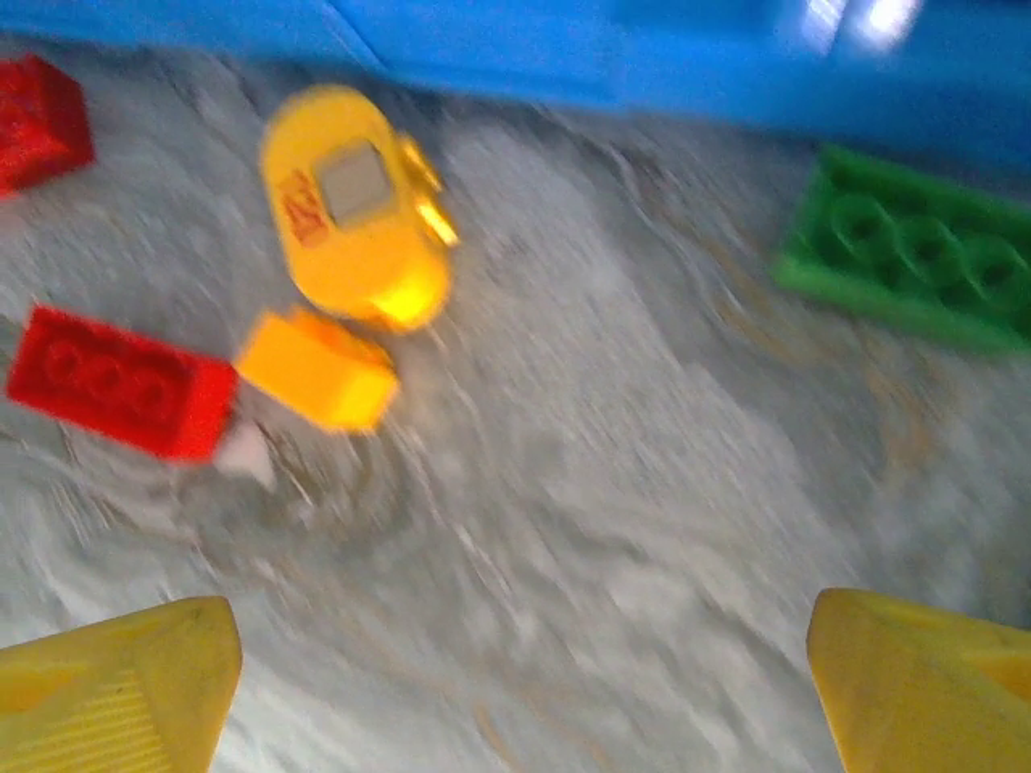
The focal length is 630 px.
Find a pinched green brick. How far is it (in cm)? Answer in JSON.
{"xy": [922, 253], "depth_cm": 15.8}
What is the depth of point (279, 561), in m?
0.199
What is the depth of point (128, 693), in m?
0.069
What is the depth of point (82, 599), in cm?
21.0
